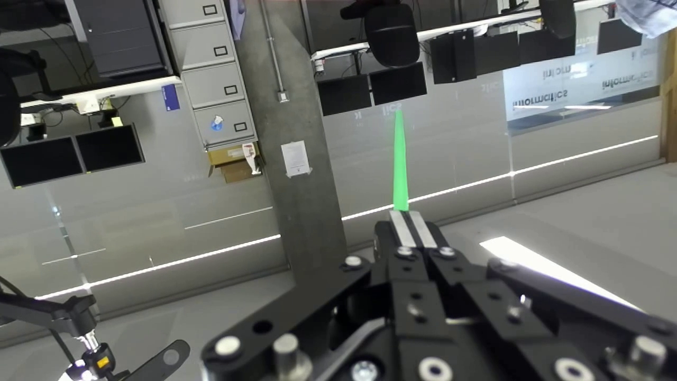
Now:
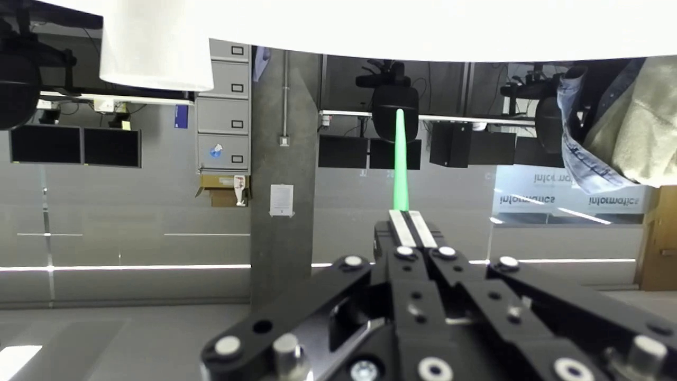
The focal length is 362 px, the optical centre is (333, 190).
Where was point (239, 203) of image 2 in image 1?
[254, 172]
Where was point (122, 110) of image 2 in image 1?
[108, 107]
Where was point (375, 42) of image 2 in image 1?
out of view
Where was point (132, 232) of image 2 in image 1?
[155, 230]
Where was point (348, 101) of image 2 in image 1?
[336, 40]
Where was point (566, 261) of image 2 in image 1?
[589, 152]
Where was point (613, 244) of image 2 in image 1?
[633, 124]
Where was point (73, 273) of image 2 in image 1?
[110, 283]
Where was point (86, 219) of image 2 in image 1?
[106, 228]
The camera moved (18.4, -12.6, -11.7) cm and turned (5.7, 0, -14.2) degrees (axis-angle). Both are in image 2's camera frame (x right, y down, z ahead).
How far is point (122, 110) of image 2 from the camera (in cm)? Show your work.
In image 1: (108, 107)
Lens distortion: small
Without the rotation = (108, 107) rotated by (-5.7, 0, 14.2) degrees = (136, 93)
Parallax in y = 93 - 110 = -17 px
Pixels from centre = 93 - 190 = -97 px
Depth = (focal length * move down - pixels from centre * move ahead) / parallax = (362 * (-12.6) - (-97) * (-11.7)) / (-17) = (-4561.2 - 1134.9) / (-17) = -5696.1 / (-17) = 335.1 cm
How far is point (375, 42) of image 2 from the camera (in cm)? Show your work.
In image 1: out of view, so can't triangulate
Estimated depth ≈ 56.7 cm
